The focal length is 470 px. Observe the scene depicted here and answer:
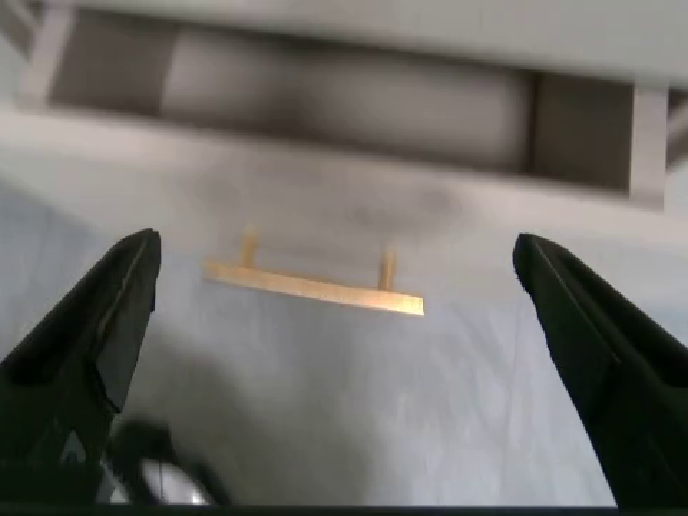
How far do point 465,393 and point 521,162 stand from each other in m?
0.381

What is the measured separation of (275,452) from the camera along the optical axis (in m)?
0.649

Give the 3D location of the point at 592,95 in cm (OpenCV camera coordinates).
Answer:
(15.5, -10.2, 30.3)

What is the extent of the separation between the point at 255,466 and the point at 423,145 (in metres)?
0.503

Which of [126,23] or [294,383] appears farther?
[294,383]

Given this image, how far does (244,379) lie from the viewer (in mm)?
657

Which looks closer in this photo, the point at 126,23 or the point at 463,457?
the point at 126,23

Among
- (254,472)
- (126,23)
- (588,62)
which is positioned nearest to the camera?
(588,62)

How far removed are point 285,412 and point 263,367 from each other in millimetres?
70

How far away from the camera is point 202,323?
0.663 meters

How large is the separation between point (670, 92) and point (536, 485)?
1.932 feet

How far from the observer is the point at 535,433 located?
2.212ft

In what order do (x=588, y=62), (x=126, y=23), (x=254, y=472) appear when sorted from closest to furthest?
(x=588, y=62), (x=126, y=23), (x=254, y=472)

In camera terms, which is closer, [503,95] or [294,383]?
[503,95]

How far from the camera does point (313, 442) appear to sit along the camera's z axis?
652mm

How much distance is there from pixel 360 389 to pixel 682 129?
495 mm

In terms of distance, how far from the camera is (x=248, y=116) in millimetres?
385

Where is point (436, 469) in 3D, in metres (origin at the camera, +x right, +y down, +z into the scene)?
(0.126, 0.292, 0.654)

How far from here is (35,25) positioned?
25.8cm

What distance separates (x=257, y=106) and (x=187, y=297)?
0.374 m

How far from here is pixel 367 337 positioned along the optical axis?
2.172ft

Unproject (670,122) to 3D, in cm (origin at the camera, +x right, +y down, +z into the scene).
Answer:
(17.5, -7.3, 26.4)

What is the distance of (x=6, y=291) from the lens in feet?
2.206
